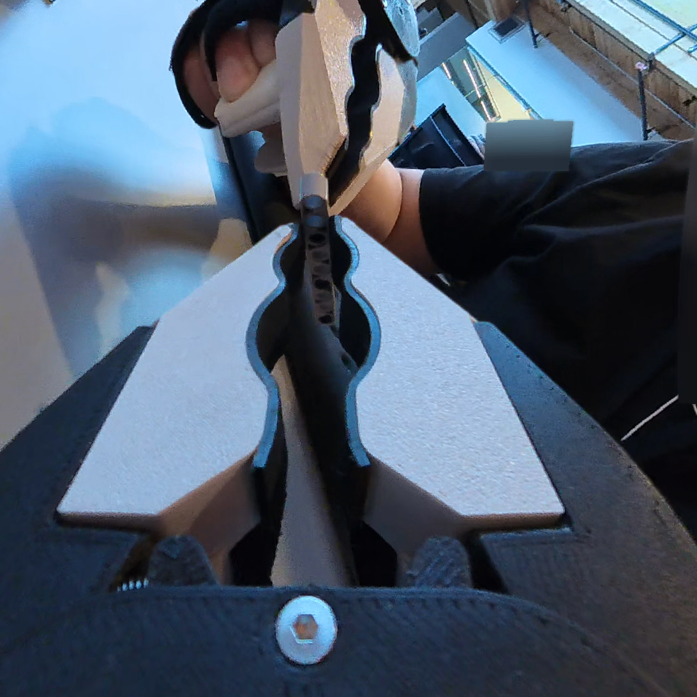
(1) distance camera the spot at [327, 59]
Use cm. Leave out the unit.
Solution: 15.1
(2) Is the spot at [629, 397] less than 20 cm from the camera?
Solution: no
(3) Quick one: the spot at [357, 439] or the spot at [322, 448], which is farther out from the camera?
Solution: spot at [322, 448]
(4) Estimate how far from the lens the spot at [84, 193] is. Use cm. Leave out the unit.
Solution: 19.6
